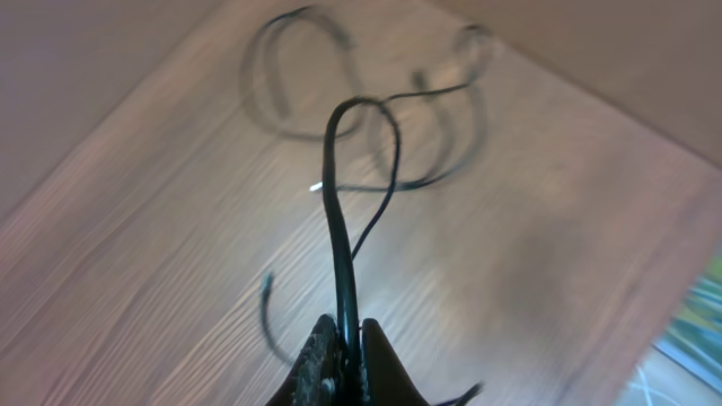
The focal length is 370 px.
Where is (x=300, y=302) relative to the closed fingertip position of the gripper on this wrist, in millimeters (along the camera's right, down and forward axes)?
(-56, 65, 266)

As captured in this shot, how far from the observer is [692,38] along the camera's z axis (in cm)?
38.9

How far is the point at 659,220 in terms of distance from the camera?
0.36 metres

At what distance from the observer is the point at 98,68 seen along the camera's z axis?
446mm

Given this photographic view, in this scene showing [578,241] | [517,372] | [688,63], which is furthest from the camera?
[688,63]

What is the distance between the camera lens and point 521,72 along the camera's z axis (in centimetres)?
40.6

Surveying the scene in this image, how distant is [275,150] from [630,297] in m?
0.38

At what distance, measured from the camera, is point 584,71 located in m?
0.40

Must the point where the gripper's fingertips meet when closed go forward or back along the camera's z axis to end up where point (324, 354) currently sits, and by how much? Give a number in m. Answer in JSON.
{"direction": "back", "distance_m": 0.025}

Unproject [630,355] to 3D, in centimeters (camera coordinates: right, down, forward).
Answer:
(25.3, 14.4, 33.7)

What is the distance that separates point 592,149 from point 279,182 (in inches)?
13.08

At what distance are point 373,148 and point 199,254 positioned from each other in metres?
0.22

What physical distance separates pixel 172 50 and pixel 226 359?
363 mm

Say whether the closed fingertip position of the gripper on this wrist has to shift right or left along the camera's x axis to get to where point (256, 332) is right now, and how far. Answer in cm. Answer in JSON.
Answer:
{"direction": "left", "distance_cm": 9.9}

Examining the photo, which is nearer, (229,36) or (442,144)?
(442,144)

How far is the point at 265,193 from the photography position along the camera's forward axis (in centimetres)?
39.0

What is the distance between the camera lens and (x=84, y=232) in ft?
1.31

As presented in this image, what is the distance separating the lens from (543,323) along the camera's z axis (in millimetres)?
347

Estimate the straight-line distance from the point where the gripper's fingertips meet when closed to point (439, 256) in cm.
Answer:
28.6

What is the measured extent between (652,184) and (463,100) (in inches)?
8.22

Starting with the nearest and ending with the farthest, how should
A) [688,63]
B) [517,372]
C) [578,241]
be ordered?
[517,372]
[578,241]
[688,63]

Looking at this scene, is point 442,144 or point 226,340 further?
point 442,144

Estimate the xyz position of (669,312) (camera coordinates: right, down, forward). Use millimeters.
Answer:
(294, 106, 342)

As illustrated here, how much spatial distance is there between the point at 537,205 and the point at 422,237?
0.12m

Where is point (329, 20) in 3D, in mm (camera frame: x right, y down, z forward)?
(-33, -215, 434)

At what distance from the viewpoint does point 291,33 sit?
43.4 cm
